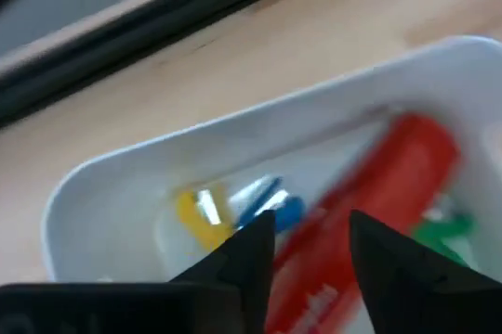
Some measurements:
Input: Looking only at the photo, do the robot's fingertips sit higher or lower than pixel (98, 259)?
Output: higher
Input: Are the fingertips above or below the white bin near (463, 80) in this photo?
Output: below
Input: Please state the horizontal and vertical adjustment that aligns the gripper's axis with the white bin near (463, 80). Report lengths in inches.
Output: 2.7 right, 1.9 up
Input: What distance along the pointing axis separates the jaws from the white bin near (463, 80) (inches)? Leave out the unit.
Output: 1.7
